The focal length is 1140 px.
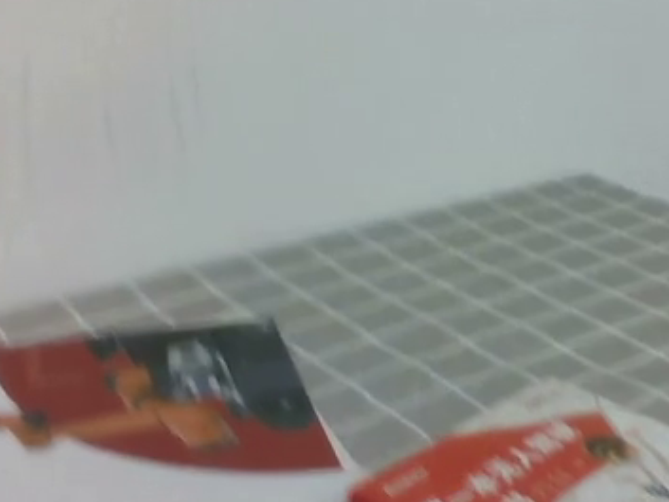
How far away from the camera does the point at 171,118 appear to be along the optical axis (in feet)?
2.60

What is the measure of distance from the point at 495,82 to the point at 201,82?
270 millimetres

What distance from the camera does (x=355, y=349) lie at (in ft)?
2.37

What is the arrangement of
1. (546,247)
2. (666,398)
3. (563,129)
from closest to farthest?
(666,398) → (546,247) → (563,129)

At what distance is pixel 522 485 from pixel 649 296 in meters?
0.29

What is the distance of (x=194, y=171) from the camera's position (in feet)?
2.69

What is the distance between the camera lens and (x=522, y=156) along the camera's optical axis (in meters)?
0.99

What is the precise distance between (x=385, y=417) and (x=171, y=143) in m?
0.27

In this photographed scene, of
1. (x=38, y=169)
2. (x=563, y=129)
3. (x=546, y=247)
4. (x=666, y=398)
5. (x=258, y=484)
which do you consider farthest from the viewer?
(x=563, y=129)

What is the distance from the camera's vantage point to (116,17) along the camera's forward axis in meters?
0.74

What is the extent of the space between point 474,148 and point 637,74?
0.19 meters

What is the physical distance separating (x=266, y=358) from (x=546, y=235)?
298 mm

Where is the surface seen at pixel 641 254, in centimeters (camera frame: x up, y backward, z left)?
(-0.3, -87.2, -23.5)

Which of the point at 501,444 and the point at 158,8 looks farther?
the point at 158,8

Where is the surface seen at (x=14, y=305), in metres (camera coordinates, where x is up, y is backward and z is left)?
(-0.036, -0.770, 0.211)

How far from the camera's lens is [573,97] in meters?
1.00

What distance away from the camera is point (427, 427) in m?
0.64

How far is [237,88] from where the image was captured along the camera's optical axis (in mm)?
814

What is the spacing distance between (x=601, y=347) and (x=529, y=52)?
319 mm

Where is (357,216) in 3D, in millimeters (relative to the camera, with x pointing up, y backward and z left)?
(27, -914, -18)

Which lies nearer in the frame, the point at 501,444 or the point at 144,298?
the point at 501,444

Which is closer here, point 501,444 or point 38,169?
point 501,444

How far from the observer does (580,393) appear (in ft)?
2.12
